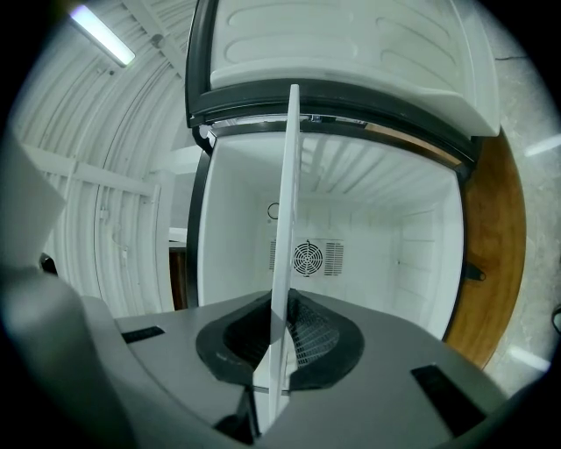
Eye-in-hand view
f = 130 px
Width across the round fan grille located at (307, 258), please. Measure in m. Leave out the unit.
0.085
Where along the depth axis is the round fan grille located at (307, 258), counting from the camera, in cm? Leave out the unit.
33.6
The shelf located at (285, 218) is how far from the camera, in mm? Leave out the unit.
93
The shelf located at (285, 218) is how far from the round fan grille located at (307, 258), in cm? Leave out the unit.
26.7
